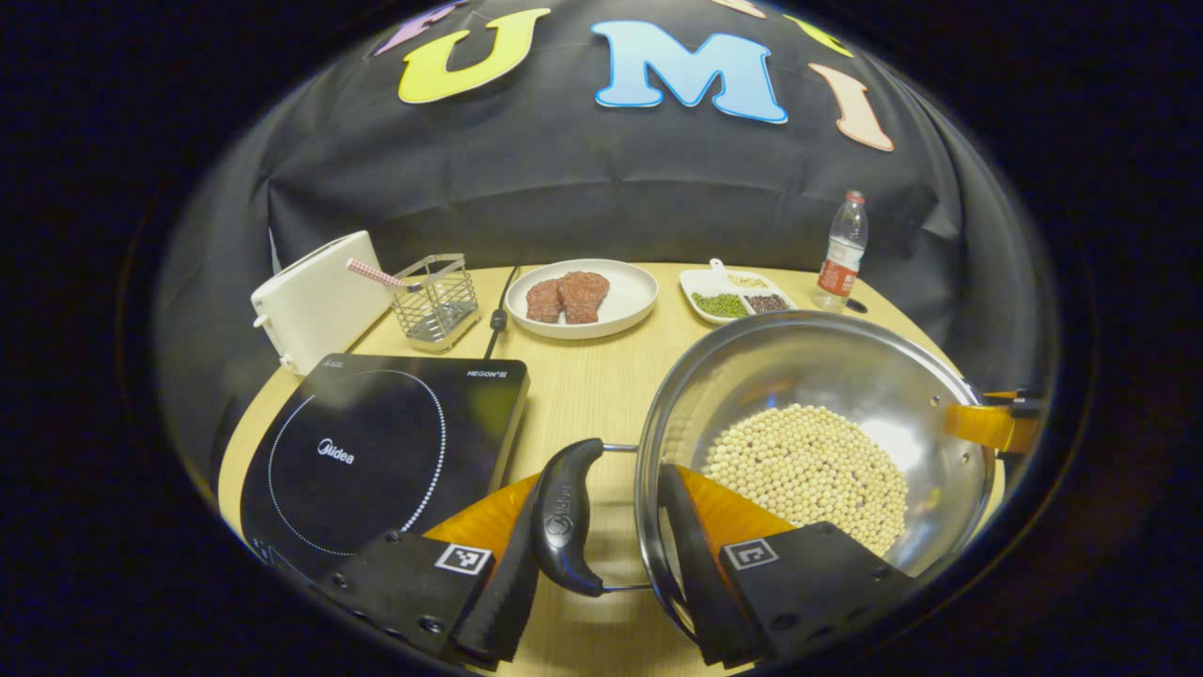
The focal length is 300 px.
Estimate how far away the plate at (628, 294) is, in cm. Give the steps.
True size ≈ 22.1 cm
Edge pixels: (506, 299), (655, 299)
Apparent size = 655 - 506 = 149 px
Depth = focal length × true size / apparent size = 300 × 22.1 / 149 = 44.5 cm
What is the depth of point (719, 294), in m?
0.431
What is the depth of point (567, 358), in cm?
34.4
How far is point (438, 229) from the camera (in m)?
0.534
